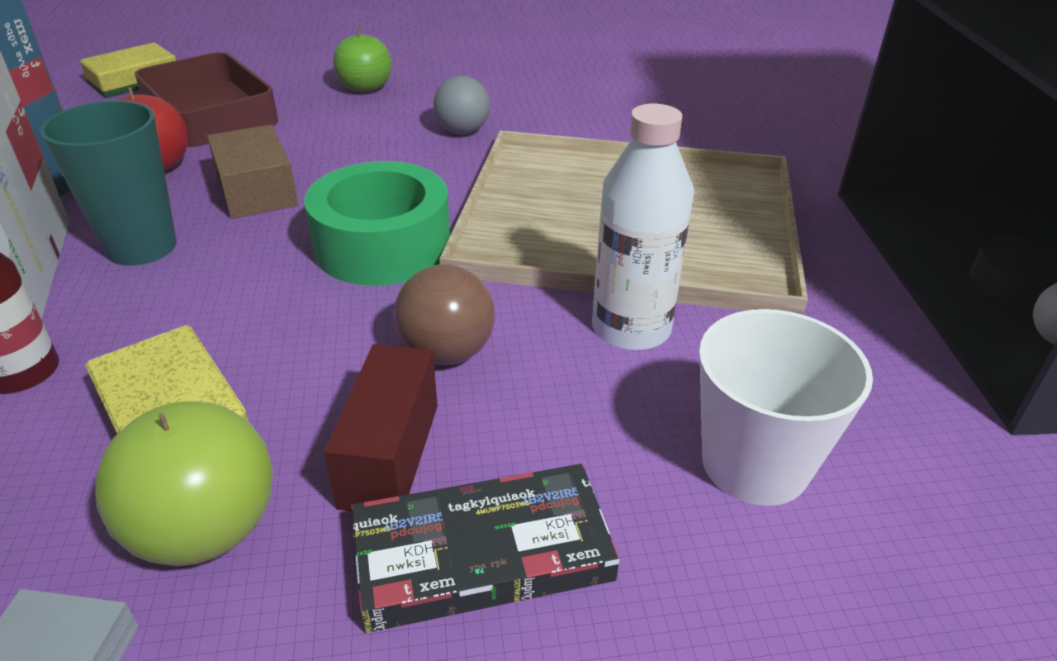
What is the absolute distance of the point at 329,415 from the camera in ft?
1.654

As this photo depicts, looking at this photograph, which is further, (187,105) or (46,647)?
(187,105)

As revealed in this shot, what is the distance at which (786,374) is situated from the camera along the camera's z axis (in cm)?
47.3

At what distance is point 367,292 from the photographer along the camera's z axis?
605 millimetres

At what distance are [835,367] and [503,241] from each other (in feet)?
0.980

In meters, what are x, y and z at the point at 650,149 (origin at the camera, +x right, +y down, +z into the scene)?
(0.073, -0.109, 0.479)

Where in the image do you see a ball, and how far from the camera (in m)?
[462,105], 0.776 m

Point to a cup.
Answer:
(780, 382)

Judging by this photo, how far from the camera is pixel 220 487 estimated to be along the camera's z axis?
382 millimetres

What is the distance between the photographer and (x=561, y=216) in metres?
0.689

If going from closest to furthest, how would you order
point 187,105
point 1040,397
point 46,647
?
1. point 46,647
2. point 1040,397
3. point 187,105

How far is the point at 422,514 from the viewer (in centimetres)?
42.0

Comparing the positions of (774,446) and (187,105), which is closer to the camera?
(774,446)

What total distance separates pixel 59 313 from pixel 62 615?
283 mm

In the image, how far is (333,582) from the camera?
41.1cm

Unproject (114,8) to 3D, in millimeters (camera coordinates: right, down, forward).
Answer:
(-574, -446, 1108)

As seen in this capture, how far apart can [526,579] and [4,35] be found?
1.935 feet

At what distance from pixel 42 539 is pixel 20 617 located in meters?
0.067

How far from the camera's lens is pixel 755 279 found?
619mm
